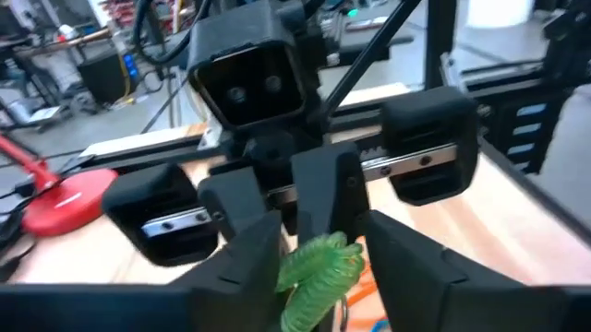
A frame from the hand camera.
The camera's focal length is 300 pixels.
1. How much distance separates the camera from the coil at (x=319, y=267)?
3.9in
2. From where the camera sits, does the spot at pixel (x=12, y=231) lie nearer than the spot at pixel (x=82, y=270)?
No
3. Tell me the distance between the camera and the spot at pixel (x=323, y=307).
3.7in
